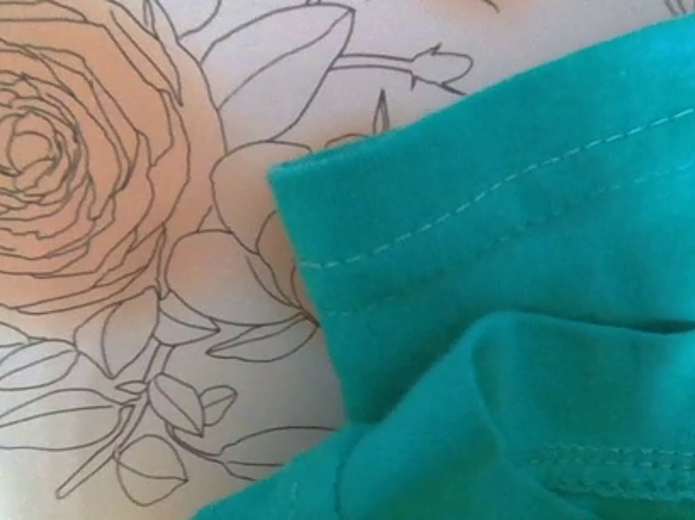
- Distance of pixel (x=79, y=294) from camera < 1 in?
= No
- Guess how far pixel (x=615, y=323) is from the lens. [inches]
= 3.2
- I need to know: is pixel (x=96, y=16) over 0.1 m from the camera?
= No
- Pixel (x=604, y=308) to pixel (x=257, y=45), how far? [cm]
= 5.3
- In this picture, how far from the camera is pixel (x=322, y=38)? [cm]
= 8.2
